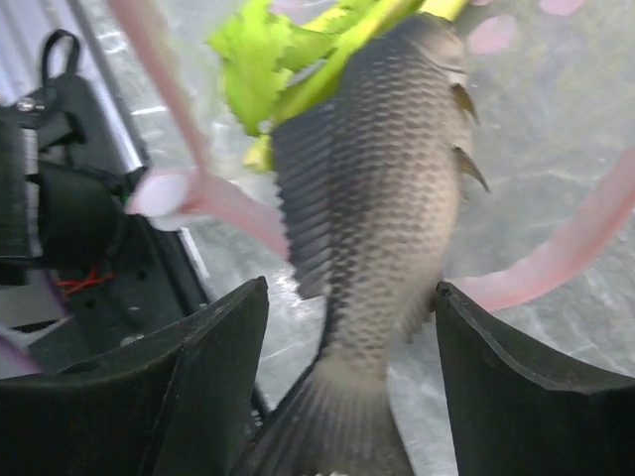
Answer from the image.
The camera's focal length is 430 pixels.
Checking: how far is the spot at <103, 58> from my camera right now? In inches, please. Return JSON. -> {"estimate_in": 12.4}
Which is closer: the spot at <425, 68>, the spot at <438, 372>? Return JSON. -> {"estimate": "spot at <425, 68>"}
The spot at <595, 455> vs the spot at <480, 131>: is the first one nearer the camera? Return JSON. -> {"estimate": true}
What depth does the camera see the spot at <346, 388> at? In inches, please. Return JSON. -> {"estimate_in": 4.6}
Is the spot at <628, 325> more than 6 inches from where the picture was taken? Return JSON. -> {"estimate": true}
Straight-line distance, the spot at <480, 131> to the spot at <346, 388>? In inches, please. Return JSON. -> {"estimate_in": 7.4}
